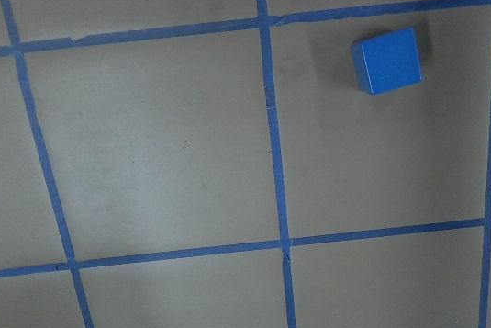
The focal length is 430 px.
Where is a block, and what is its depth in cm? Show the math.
Pixel: (385, 58)
Opposite edges: (381, 35), (394, 89)
Apparent size = √((394 - 381)² + (89 - 35)²) = 56 px
Physical size ≈ 4.9 cm
Depth = focal length · physical size / apparent size = 430 · 4.9 / 56 = 37.6 cm
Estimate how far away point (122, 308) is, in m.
0.511
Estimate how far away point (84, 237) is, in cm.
48.2
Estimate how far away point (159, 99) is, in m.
0.441
